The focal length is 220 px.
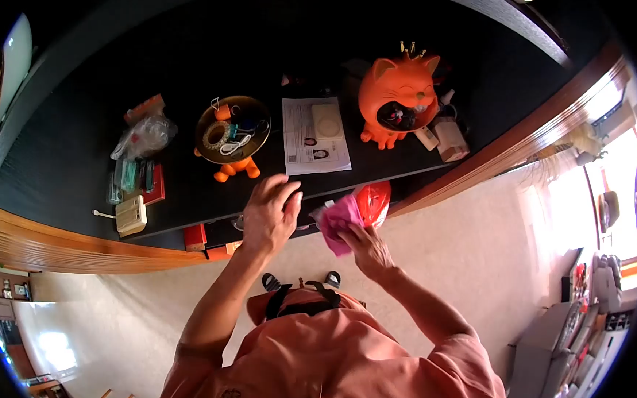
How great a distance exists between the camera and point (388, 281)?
0.45 m

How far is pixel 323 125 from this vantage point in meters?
0.51

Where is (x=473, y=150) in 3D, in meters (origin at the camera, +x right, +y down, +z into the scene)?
(0.424, -0.130, 0.492)

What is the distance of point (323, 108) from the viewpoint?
0.51 meters

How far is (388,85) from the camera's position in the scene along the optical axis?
0.35 metres

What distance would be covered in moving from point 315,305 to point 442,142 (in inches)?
19.86

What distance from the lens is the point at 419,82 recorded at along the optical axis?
33.7 centimetres

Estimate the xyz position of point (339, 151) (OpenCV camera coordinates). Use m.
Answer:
(0.049, -0.109, 0.514)

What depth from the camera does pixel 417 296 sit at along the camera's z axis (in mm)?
400

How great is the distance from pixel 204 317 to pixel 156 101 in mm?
540

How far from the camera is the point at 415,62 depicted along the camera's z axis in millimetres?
324

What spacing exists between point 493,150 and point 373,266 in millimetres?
439

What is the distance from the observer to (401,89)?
1.123 ft

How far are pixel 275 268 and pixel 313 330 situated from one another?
3.601ft

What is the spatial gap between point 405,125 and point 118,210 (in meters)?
0.72

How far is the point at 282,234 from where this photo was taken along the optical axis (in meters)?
0.35

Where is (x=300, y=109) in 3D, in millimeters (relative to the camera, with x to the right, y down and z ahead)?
(-46, -230, 540)
